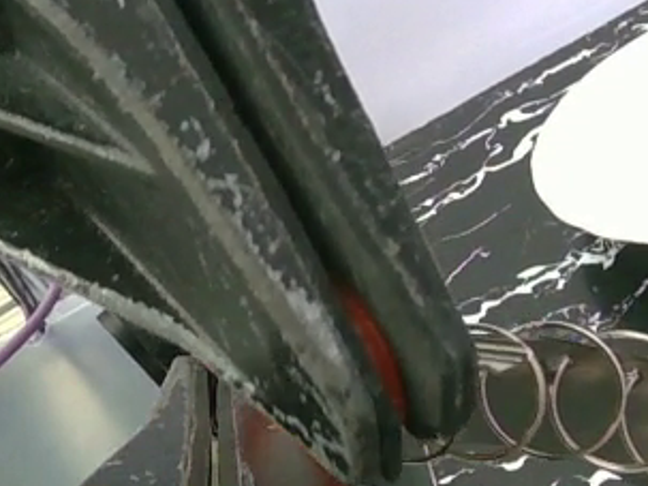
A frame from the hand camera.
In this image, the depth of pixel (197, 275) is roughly 8.6 centimeters.
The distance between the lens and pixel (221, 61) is 8.0 centimeters.
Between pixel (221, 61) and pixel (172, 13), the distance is 0.7 centimeters.
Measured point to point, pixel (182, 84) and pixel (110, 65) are 0.7 centimeters apart.
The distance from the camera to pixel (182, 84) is 7.5 centimeters.
